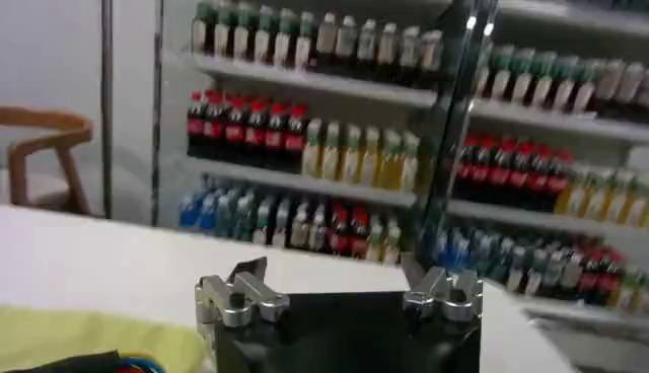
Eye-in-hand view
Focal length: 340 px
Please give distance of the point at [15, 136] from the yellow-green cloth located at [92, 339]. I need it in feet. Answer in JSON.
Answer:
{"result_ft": 6.8}
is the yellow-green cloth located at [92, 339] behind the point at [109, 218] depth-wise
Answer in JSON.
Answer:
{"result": false}
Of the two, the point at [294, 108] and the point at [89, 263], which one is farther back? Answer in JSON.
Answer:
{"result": "point at [294, 108]"}
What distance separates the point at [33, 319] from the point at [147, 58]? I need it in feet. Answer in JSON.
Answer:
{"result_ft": 5.7}
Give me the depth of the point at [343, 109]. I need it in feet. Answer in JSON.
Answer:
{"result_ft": 4.9}
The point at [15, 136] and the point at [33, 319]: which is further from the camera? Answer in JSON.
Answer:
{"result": "point at [15, 136]"}
